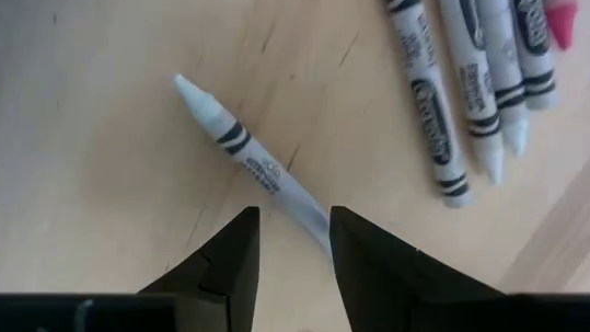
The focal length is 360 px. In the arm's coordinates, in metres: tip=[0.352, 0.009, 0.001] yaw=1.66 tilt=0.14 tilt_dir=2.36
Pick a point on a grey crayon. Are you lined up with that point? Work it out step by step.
Grey crayon: at (250, 157)
Spot straight below the gripper: (296, 209)
Error right in the image ≈ -0.016 m
Error up in the image ≈ 0.017 m
Image right, in the arm's axes = (cos(yaw), sin(yaw)) = (cos(1.66), sin(1.66)) = (-0.089, 0.996)
Image up, in the arm's axes = (-sin(yaw), cos(yaw)) = (-0.996, -0.089)
Move = error right · image right + error up · image up = -0.016 · (-0.089, 0.996) + 0.017 · (-0.996, -0.089) = (-0.016, -0.017) m
New position = tip + move = (0.352, 0.009) + (-0.016, -0.017) = (0.336, -0.008) m
Distance to move = √((-0.016)² + (-0.017)²) = 0.023 m
Lined up (within 0.02 m)? 0.023 ≥ 0.02, so no
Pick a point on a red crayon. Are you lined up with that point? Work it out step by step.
Red crayon: at (557, 2)
Spot straight below the gripper: (296, 209)
Error right in the image ≈ 0.072 m
Error up in the image ≈ 0.062 m
Image right, in the arm's axes = (cos(yaw), sin(yaw)) = (cos(1.66), sin(1.66)) = (-0.089, 0.996)
Image up, in the arm's axes = (-sin(yaw), cos(yaw)) = (-0.996, -0.089)
Move = error right · image right + error up · image up = 0.072 · (-0.089, 0.996) + 0.062 · (-0.996, -0.089) = (-0.068, 0.066) m
New position = tip + move = (0.352, 0.009) + (-0.068, 0.066) = (0.284, 0.075) m
Distance to move = √((-0.068)² + 0.066²) = 0.095 m
Lined up (within 0.02 m)? 0.095 ≥ 0.02, so no
